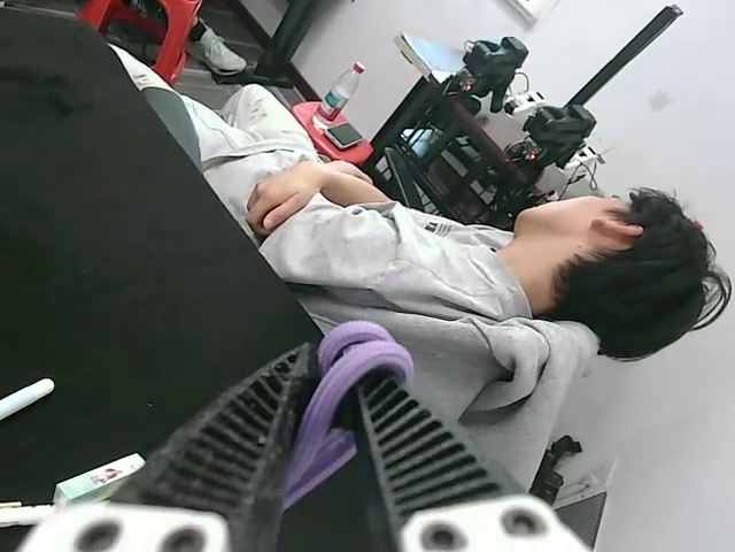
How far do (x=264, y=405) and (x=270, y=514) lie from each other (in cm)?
2.1

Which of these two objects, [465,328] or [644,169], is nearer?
[465,328]

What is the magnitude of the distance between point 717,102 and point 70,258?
227.8 centimetres

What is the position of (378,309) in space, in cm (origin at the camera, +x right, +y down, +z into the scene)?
(2.2, 4.8, 64.0)

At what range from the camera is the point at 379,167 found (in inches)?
64.96

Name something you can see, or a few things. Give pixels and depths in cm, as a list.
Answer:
- small box [97, 478]: 36.9 cm
- white pen [23, 399]: 37.3 cm

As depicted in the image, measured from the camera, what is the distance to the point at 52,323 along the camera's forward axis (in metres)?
0.423

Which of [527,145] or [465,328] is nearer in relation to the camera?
[465,328]

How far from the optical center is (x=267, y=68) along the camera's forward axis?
2.850 meters

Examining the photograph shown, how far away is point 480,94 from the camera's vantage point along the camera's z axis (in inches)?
55.71

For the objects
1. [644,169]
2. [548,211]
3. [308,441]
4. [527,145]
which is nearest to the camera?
[308,441]

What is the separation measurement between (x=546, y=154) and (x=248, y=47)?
6.980 feet

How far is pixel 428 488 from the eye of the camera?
0.283 feet

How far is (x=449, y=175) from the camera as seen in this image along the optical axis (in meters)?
1.548

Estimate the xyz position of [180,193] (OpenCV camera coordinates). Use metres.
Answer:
(-0.207, -0.089, 0.602)

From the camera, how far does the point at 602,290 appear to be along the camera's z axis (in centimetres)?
70.4

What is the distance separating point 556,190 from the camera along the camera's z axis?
139.5 centimetres

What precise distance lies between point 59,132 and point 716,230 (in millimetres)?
2223
